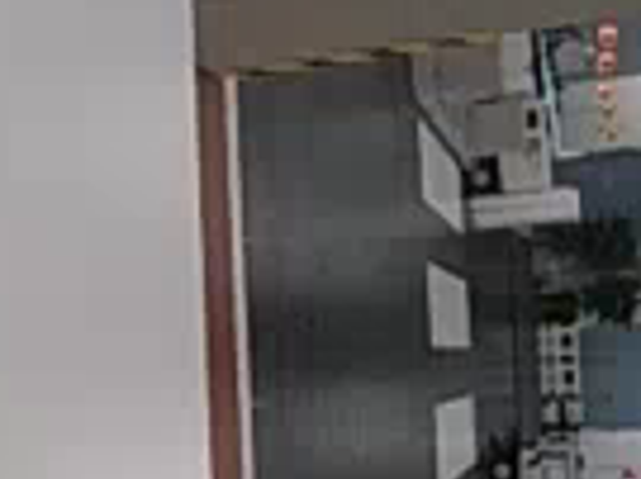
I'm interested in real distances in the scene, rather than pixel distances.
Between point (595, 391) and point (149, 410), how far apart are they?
37.757 ft

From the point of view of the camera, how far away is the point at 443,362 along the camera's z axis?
7.059 m

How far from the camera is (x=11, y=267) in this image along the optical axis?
0.431 m

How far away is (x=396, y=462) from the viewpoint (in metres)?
5.283

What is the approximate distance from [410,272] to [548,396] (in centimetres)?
605.0

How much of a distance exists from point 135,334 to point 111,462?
2.88 inches

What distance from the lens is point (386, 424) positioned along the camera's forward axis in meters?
5.183

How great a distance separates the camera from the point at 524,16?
2.781 m

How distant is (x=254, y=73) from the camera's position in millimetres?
3423

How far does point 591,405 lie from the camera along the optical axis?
11.554m

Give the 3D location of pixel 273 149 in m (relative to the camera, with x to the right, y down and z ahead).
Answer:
(-0.179, -0.313, 3.692)

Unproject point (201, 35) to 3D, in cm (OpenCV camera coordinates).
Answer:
(-31.7, -52.9, 272.8)

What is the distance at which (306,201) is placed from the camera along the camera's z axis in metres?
4.061

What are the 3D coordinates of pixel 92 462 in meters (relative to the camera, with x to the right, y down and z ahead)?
(-0.110, 0.108, 0.483)

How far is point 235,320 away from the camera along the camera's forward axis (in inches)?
121.00
